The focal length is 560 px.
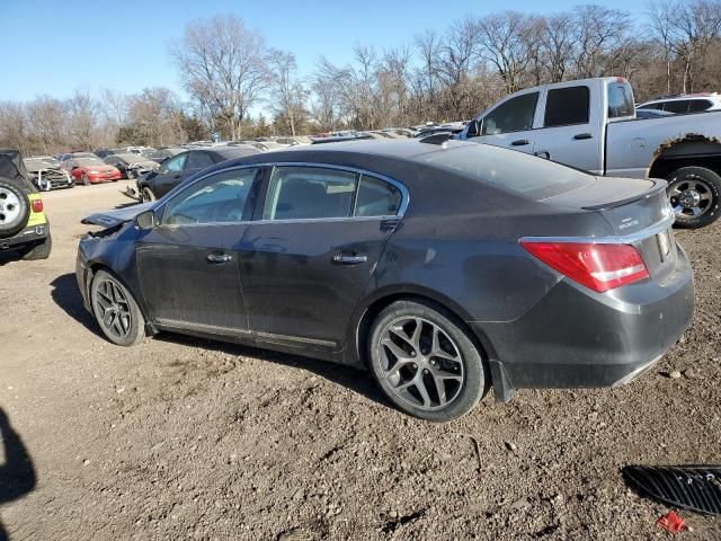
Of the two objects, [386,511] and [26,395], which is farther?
[26,395]

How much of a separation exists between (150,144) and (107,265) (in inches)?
3174

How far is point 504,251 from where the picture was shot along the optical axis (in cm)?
275

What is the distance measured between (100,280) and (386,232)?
9.83 feet

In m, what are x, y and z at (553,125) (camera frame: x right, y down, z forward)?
(2.69, -2.02, 7.77)

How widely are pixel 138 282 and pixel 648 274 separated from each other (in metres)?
3.64

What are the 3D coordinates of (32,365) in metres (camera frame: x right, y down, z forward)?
(-2.72, 0.79, 4.61)

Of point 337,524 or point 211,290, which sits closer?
point 337,524

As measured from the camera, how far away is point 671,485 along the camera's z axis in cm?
243

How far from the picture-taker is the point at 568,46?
57.5m

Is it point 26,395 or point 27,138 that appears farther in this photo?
point 27,138

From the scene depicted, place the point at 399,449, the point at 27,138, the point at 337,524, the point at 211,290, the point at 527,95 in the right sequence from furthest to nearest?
the point at 27,138 > the point at 527,95 > the point at 211,290 > the point at 399,449 > the point at 337,524

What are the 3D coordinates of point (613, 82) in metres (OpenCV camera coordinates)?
(3.56, -2.64, 7.84)

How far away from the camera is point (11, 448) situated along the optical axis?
3377mm

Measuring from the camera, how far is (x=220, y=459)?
3.04 metres

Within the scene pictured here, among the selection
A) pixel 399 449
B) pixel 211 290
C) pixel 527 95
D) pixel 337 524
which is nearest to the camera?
pixel 337 524

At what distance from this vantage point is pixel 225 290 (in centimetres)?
386

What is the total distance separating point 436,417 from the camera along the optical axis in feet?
10.2

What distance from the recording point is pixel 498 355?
2.83 meters

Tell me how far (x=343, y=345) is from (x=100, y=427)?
1.63 metres

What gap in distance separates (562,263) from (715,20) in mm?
65411

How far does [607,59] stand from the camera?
191ft

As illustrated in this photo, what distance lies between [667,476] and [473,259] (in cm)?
130
